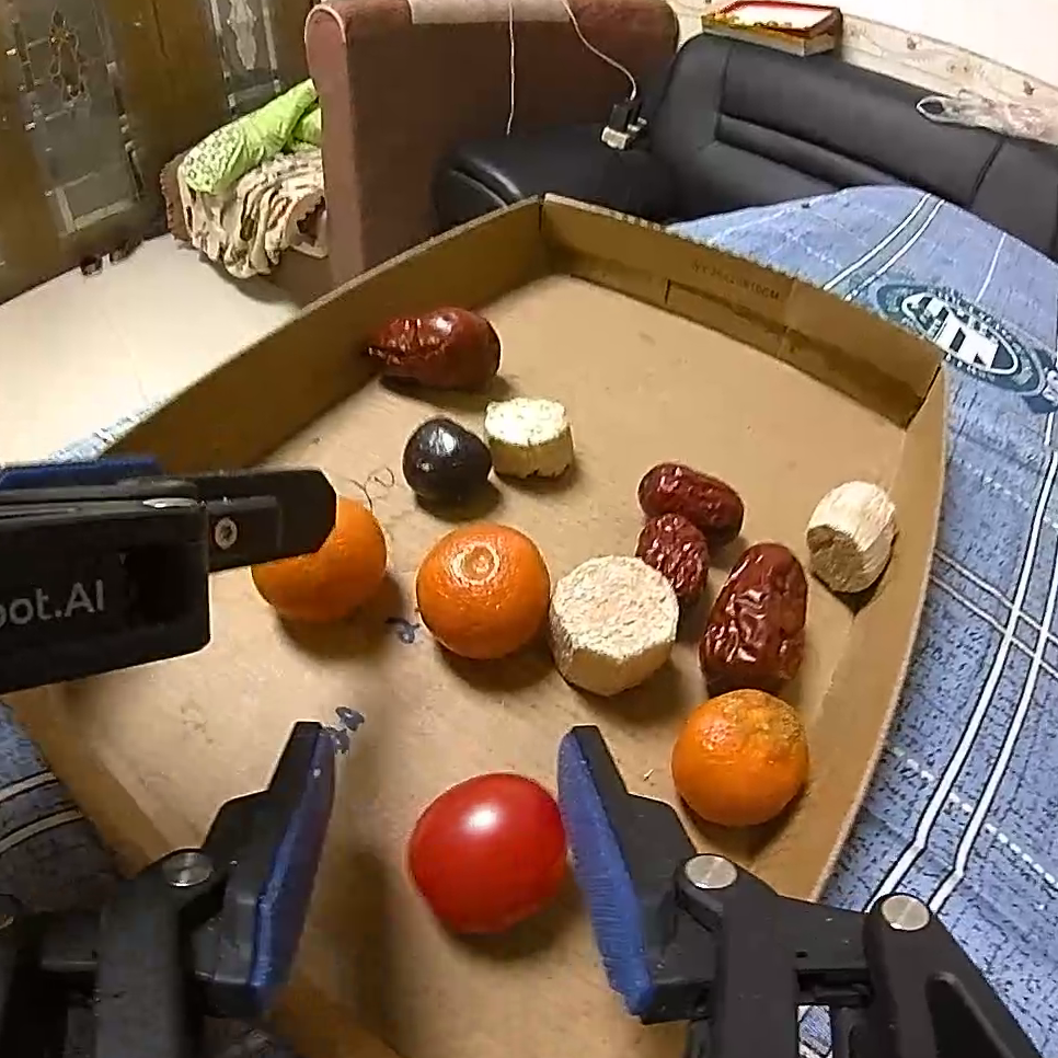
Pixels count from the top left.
Depth relative to the camera, the dark plum vs the red tomato located at (487, 852): closer or farther?
A: closer B: farther
Answer: B
Considering only the image's vertical axis, to reach the dark plum, which way does the red tomato located at (487, 852) need to move?
A: up B: down
Answer: A
Quick check: is the dark plum narrow enough for fingers that open to 0.062 m?
A: Yes B: No
Answer: A
